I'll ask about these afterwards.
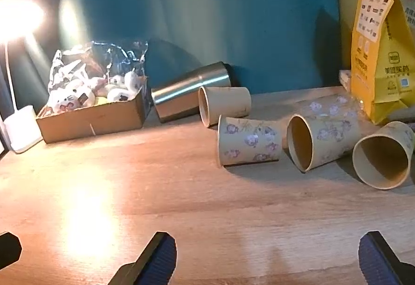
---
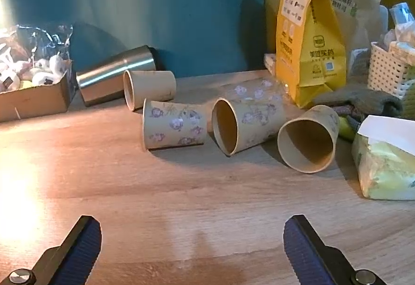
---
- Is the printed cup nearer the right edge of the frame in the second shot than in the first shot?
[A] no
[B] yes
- [A]
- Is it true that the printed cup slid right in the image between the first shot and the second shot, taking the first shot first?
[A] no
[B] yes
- [A]
